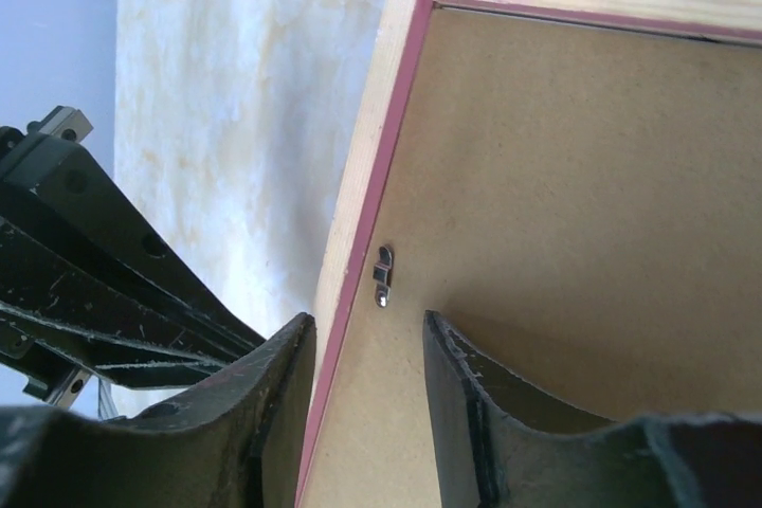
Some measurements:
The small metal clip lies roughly 2.7 centimeters from the fingertips.
